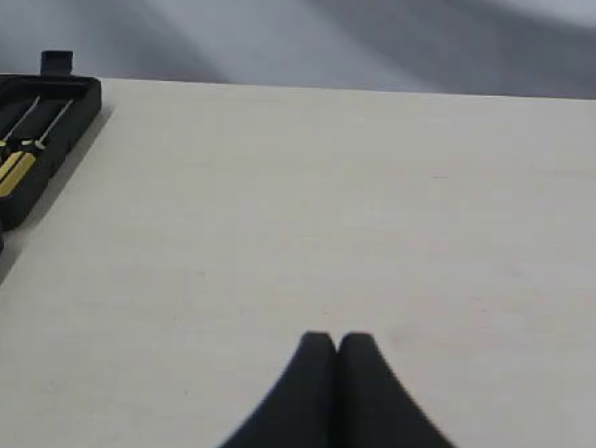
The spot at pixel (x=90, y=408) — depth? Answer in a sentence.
From where the picture was taken, the spot at pixel (x=90, y=408) is about 332 millimetres away.
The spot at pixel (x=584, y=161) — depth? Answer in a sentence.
From where the picture was taken, the spot at pixel (x=584, y=161) is about 551 millimetres away.
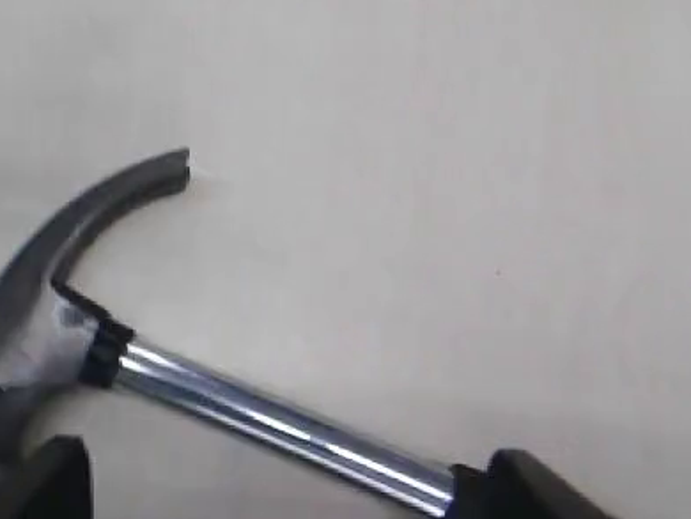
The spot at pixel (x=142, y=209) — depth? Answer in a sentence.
From where the picture was taken, the spot at pixel (x=142, y=209) is about 216 millimetres away.
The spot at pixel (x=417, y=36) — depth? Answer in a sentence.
From where the picture was taken, the spot at pixel (x=417, y=36) is about 237 millimetres away.
